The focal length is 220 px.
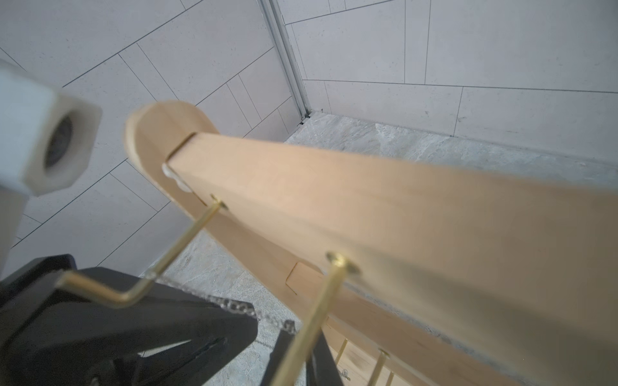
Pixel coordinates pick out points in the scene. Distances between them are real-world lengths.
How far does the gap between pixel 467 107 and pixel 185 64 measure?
1.794ft

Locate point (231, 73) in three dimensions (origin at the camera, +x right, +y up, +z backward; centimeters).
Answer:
(-16.2, 29.2, -51.5)

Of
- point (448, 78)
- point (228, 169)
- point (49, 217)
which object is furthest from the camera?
point (49, 217)

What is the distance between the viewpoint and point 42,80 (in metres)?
0.351

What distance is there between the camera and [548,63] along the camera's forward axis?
0.891ft

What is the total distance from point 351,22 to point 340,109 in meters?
0.190

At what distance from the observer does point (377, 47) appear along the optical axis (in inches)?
15.88

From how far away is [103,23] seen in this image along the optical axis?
0.368 meters

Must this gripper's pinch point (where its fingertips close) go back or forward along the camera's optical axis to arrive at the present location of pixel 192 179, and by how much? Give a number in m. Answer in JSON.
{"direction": "back", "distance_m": 0.033}

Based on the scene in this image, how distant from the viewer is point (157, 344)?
8.4 cm

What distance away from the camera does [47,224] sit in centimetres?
41.1

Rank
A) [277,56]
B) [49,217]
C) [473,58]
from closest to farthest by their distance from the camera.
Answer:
[473,58]
[49,217]
[277,56]

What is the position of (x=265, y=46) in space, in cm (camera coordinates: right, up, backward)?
(-8.5, 36.6, -53.7)

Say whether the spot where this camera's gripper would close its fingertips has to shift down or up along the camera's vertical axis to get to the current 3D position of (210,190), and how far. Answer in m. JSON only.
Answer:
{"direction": "up", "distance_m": 0.054}

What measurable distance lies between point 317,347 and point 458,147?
1.383 ft

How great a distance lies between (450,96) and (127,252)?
73.8 cm

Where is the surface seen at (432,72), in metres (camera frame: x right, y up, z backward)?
(0.227, 0.210, -0.367)

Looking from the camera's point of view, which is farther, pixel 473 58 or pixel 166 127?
pixel 473 58

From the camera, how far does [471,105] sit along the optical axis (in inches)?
14.23

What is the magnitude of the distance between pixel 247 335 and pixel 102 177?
50.3 cm

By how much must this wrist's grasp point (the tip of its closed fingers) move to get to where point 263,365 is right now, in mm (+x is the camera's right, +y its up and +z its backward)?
(-48, -147, -190)

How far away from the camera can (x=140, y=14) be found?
0.390 metres

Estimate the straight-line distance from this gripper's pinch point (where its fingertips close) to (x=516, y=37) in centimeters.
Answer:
41.4

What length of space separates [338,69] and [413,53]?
0.569ft

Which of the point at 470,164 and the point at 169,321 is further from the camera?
the point at 470,164

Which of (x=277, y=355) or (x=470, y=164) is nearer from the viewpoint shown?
(x=277, y=355)

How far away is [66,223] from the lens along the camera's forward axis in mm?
426
